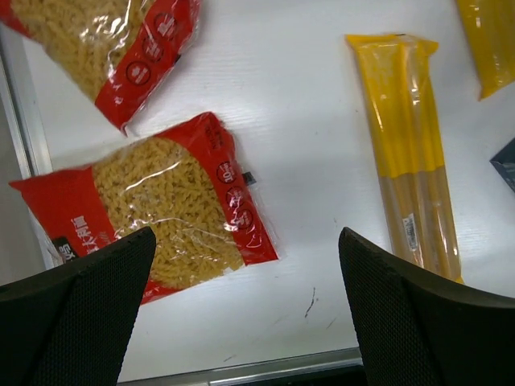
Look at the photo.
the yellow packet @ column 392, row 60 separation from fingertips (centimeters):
26
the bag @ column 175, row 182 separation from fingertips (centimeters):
18
